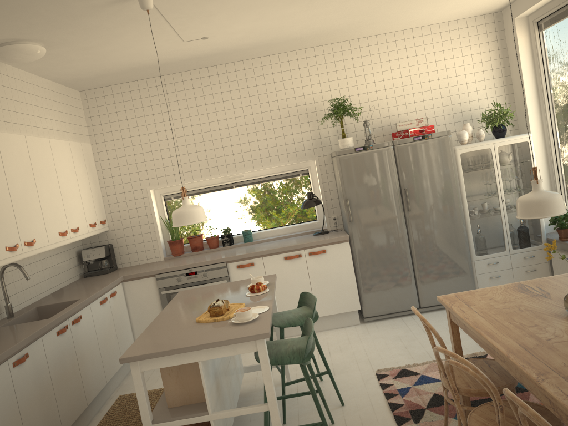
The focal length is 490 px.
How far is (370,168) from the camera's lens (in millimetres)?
4815

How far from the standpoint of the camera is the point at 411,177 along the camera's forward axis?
15.8 feet

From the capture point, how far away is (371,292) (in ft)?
16.1

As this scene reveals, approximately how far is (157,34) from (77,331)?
240 centimetres

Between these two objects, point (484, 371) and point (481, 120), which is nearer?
point (484, 371)

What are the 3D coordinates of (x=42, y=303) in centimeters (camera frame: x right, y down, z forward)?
(-204, 80, 417)

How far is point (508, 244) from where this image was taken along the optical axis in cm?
493

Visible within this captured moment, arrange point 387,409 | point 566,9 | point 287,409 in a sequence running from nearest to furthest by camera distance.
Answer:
point 387,409 → point 287,409 → point 566,9

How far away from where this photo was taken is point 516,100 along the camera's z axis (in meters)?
5.23

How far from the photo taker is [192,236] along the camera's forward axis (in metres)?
5.54

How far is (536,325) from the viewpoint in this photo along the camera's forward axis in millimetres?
2268

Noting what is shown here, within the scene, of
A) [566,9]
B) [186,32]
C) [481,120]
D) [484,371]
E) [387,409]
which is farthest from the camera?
[481,120]

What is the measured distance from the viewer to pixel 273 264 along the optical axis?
4867 millimetres

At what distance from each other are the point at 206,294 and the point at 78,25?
209 centimetres

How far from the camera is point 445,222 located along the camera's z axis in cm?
485

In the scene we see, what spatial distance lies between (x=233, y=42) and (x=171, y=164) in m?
1.53

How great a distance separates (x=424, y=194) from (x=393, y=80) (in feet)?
4.32

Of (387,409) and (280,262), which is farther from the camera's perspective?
(280,262)

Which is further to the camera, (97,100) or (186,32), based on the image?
(97,100)

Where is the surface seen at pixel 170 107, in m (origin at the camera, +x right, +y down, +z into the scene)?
(-1.22, -1.09, 5.30)

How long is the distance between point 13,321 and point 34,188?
3.46 feet

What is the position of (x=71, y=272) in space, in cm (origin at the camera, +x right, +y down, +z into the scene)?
(-219, 65, 506)

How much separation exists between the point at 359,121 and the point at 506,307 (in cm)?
311
